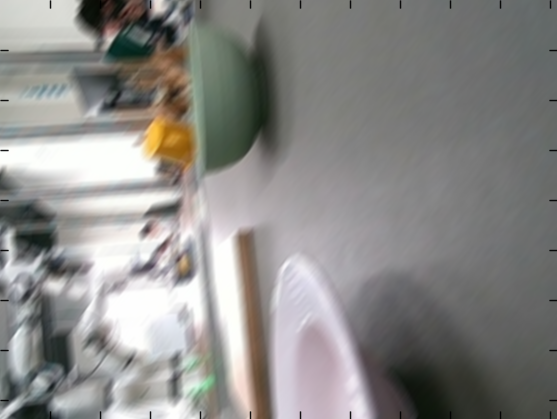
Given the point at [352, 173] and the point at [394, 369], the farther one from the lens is the point at [352, 173].
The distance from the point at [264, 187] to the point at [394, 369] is 32.2 centimetres.
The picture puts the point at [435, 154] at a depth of 20.8 centimetres.
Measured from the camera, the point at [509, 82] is 16.1 centimetres away.
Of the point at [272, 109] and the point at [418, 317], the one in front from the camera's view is the point at [418, 317].
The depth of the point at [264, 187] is 56.3 centimetres.
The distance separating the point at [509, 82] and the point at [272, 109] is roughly 34.4 centimetres.
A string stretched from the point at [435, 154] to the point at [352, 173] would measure 9.4 centimetres.
